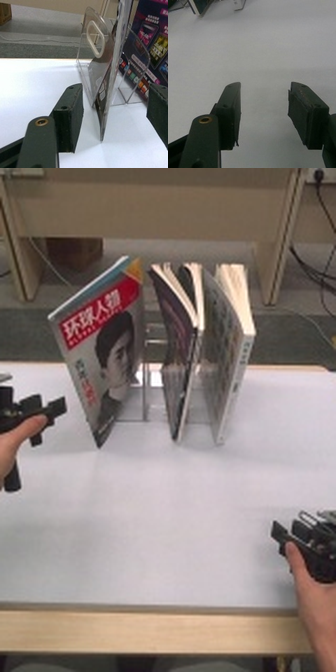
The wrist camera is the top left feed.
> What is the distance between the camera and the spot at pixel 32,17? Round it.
I'd say 197 centimetres.
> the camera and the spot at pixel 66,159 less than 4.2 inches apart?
No
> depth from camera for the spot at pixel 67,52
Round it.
It's about 158 centimetres away.
